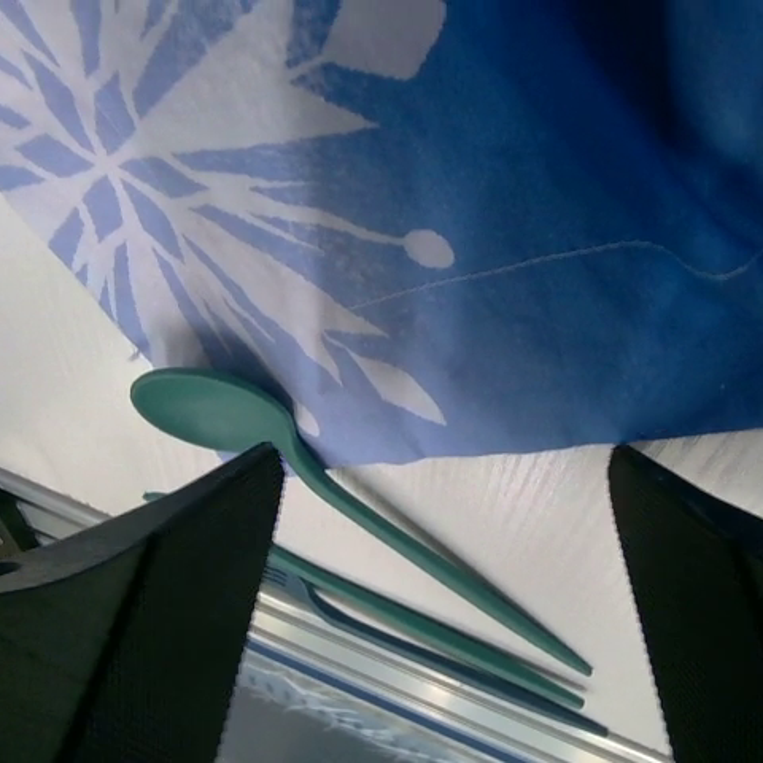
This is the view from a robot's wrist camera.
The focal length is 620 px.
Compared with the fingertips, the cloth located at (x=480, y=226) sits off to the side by 0.8 cm right.
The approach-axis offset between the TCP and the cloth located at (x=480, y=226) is 1.8 cm.
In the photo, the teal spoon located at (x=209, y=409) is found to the left of the gripper.
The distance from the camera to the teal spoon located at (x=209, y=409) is 17.3 cm.
